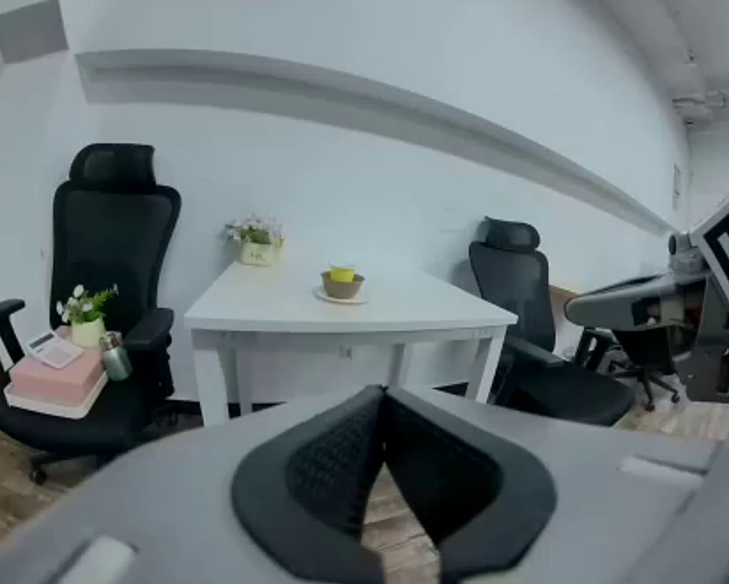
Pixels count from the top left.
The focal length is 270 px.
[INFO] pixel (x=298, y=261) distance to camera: 1060 millimetres.
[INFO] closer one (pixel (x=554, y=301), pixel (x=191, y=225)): Pixel (x=191, y=225).
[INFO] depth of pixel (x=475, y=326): 646 millimetres.
